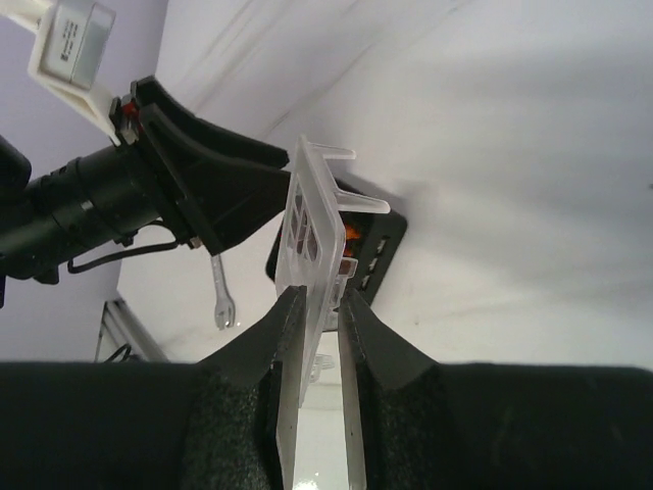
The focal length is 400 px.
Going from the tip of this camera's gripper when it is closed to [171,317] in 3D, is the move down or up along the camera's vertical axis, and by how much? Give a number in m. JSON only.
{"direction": "down", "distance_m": 0.075}

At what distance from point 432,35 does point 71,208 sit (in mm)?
253

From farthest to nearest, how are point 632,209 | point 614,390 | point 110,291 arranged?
point 110,291, point 632,209, point 614,390

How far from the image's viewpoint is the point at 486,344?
0.210 metres

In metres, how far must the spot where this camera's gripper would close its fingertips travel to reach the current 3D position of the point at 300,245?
0.033

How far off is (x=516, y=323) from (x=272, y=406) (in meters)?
0.177

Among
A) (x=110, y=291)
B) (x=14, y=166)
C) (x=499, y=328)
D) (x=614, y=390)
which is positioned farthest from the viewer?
(x=110, y=291)

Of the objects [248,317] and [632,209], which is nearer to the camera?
[632,209]

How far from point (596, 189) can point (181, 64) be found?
611mm

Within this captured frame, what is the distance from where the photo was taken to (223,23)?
505 mm

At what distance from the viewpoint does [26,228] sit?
0.241 metres

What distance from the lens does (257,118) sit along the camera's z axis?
414 millimetres

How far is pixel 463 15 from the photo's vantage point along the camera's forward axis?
0.241 meters

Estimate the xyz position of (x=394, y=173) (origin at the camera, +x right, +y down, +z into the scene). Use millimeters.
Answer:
(43, -50, 269)

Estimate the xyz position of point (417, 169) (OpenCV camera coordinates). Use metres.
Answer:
(0.056, -0.049, 0.255)

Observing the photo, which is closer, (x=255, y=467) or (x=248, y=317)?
(x=255, y=467)

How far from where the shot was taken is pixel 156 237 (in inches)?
23.69

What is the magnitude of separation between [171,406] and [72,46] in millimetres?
239

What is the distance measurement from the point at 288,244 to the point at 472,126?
0.421 ft

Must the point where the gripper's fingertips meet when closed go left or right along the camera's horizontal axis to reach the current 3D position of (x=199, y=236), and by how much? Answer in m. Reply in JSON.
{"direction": "left", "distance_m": 0.079}

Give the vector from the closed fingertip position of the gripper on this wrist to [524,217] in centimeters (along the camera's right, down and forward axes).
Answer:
(10.4, -3.3, 5.3)

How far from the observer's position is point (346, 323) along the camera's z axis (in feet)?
0.346

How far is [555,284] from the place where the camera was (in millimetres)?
188

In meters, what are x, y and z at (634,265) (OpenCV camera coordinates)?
(0.127, 0.008, 0.166)

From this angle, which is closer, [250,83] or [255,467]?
[255,467]

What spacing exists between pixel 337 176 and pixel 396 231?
0.082 m

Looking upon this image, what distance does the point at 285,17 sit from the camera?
395 millimetres
